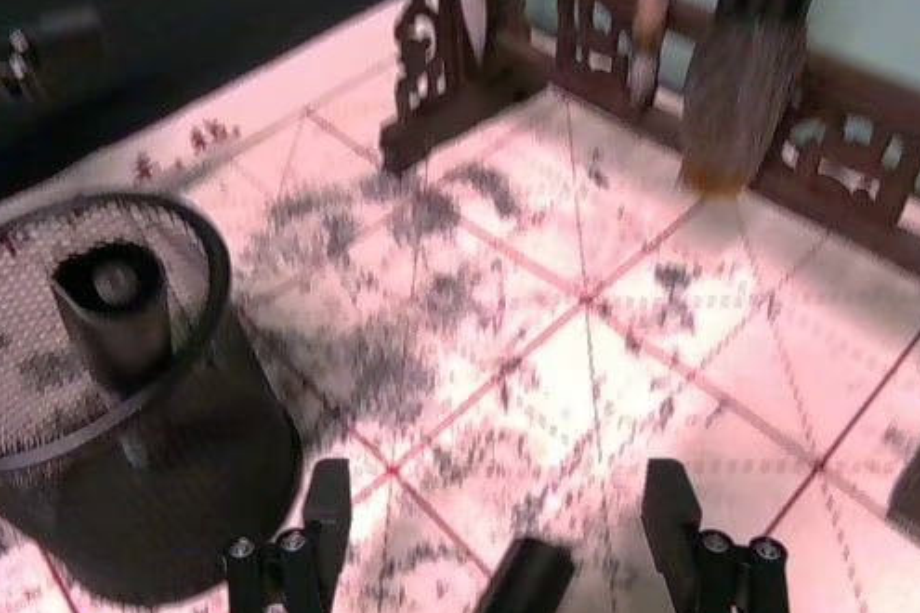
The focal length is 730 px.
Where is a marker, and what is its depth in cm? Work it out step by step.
Position in the image: (519, 587)
Edges: (493, 577), (559, 607)
Apparent size = √((559 - 493)² + (607 - 577)²) = 72 px
Physical size ≈ 2.1 cm
Distance from the camera = focal length × physical size / apparent size = 730 × 2.1 / 72 = 21.3 cm
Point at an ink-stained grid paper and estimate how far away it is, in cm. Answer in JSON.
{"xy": [617, 344], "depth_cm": 29.4}
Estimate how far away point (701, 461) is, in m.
0.26
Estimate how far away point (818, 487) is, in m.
0.24
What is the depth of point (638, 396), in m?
0.28
